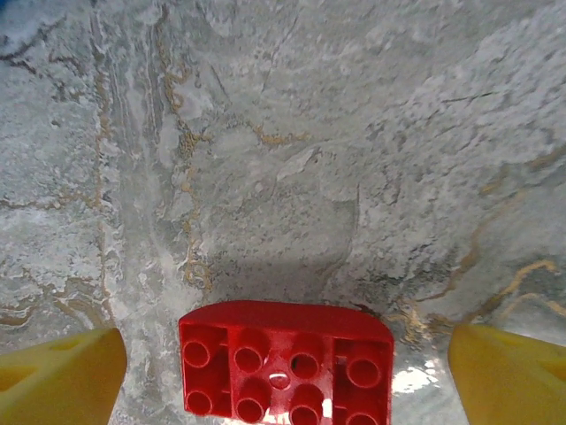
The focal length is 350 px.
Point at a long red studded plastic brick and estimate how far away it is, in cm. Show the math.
Pixel: (263, 362)
Endpoints: (181, 359), (392, 367)
Size in pixels = √((392 - 181)² + (367 - 359)²) = 211 px
Real size ≈ 6.0 cm
Depth = focal length · real size / size in pixels = 350 · 6.0 / 211 = 10.0 cm
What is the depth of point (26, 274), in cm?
14.0
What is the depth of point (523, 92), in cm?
9.4
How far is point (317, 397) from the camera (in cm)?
9.7
